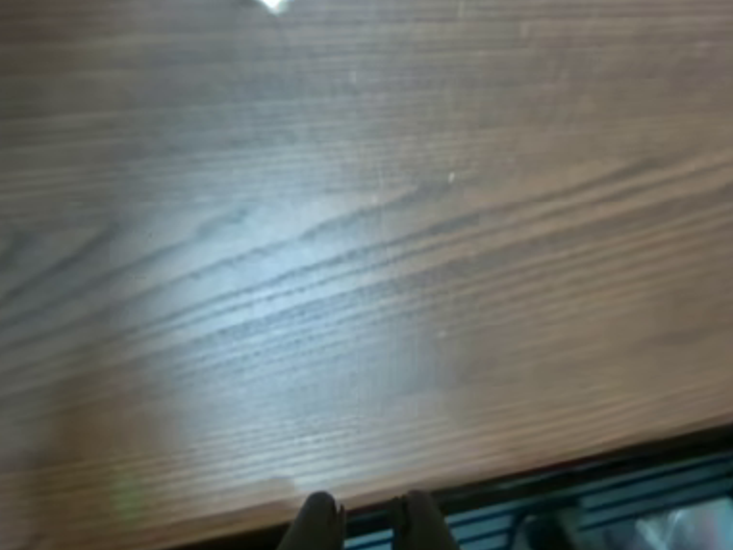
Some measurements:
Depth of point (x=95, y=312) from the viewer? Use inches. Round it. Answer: about 10 inches
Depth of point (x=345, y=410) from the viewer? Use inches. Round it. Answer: about 12 inches
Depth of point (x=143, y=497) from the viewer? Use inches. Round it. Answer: about 12 inches
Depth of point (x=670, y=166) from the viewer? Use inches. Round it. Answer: about 11 inches
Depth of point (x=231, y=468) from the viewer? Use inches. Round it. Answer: about 12 inches
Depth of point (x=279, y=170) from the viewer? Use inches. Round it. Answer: about 9 inches
